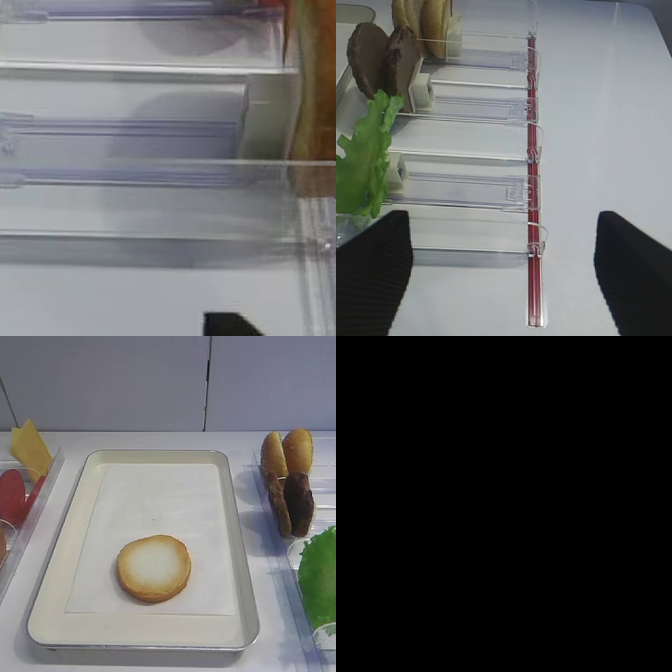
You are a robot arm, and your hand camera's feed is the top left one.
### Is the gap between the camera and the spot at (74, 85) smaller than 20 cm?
No

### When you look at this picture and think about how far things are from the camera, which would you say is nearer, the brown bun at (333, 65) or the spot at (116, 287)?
The brown bun at (333, 65)

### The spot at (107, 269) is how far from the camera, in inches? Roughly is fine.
About 12 in

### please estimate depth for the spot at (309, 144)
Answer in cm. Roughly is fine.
About 28 cm

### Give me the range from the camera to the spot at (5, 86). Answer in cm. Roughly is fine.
About 37 cm

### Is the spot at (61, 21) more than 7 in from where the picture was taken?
Yes

